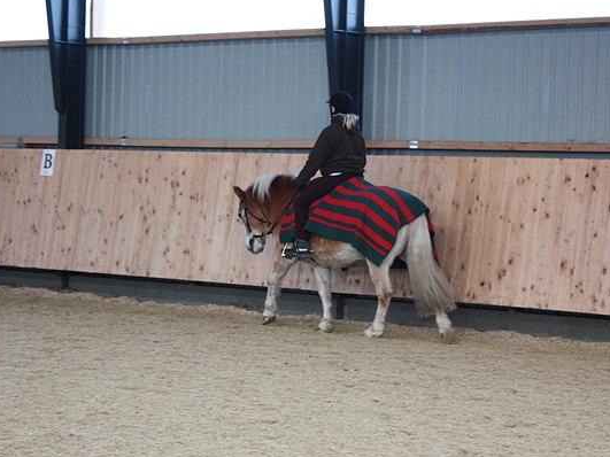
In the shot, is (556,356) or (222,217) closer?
(556,356)

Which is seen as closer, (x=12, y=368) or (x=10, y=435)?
(x=10, y=435)

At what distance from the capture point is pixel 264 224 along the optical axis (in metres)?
9.70

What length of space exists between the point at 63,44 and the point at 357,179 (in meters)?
5.99

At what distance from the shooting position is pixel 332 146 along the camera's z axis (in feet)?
29.5

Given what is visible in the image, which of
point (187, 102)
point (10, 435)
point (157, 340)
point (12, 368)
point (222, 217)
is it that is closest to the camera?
point (10, 435)

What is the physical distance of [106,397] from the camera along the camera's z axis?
6.49 metres

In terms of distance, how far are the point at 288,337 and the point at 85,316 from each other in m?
2.37

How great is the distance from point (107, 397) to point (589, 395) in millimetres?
3327

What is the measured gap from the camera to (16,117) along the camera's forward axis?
14.1 meters

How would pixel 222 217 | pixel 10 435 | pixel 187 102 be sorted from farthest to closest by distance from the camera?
pixel 187 102 → pixel 222 217 → pixel 10 435

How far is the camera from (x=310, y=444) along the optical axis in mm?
5455

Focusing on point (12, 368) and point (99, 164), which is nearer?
point (12, 368)

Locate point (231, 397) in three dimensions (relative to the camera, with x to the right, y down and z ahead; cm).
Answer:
(-49, 113, 656)

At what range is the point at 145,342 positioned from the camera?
28.5 feet

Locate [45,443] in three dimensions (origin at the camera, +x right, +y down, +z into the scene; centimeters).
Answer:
(-143, 118, 541)

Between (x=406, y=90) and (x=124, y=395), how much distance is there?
6.10 m

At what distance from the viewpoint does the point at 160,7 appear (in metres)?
13.1

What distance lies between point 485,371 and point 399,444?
2.30 m

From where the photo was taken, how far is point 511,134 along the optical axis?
1086 cm

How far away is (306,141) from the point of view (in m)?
11.9

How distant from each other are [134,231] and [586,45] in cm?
545

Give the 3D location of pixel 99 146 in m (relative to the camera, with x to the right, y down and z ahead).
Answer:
(-2.84, -1.13, 13.66)
